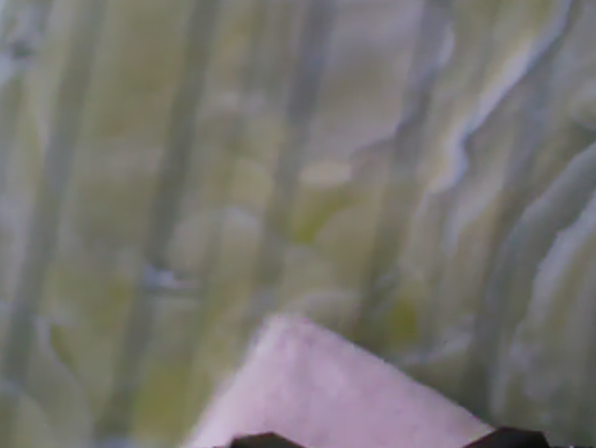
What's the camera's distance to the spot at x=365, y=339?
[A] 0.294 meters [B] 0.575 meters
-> [A] 0.294 meters
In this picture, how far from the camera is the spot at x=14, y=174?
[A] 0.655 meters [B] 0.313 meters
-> [B] 0.313 meters
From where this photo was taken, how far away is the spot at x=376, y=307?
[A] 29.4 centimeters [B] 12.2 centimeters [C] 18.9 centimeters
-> [A] 29.4 centimeters
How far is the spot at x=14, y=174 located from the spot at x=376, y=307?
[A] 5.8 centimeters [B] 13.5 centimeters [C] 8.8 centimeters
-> [B] 13.5 centimeters
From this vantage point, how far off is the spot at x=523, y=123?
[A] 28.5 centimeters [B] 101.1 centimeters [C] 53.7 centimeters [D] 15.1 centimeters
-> [A] 28.5 centimeters
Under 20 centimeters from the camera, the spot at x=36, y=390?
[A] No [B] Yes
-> [A] No
